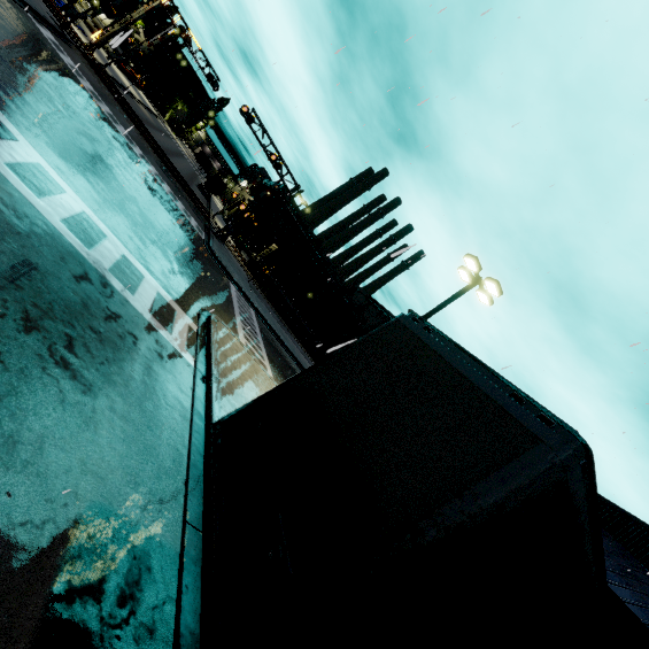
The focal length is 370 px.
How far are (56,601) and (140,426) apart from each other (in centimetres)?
307

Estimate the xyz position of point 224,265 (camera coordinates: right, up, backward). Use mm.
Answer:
(-6954, 4111, -26038)

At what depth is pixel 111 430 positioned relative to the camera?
5.78m

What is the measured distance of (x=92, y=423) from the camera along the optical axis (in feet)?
18.0

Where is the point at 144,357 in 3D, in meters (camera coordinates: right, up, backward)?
(-3.90, -0.72, -8.12)

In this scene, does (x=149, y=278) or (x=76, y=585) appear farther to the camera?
(x=149, y=278)

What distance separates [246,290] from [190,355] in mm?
18751

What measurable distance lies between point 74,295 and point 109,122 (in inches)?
806

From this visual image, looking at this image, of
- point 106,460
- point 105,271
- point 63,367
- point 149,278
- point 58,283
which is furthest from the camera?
point 149,278

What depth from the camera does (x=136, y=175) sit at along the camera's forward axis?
19.6 m

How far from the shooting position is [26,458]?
424cm

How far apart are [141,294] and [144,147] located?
79.9 feet

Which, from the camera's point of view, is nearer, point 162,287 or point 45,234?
point 45,234

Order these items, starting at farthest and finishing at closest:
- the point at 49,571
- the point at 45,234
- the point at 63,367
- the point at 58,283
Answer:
the point at 45,234 → the point at 58,283 → the point at 63,367 → the point at 49,571

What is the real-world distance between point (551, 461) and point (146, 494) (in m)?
5.46

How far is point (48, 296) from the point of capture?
21.2ft

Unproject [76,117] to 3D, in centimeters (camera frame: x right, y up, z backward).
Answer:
(-1038, 868, -1579)

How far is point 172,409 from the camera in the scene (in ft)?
25.7

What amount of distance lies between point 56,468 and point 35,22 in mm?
27374

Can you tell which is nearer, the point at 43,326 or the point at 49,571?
the point at 49,571

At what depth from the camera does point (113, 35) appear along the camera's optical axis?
3382cm

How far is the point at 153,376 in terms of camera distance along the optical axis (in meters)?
7.97

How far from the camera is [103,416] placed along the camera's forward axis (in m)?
5.81
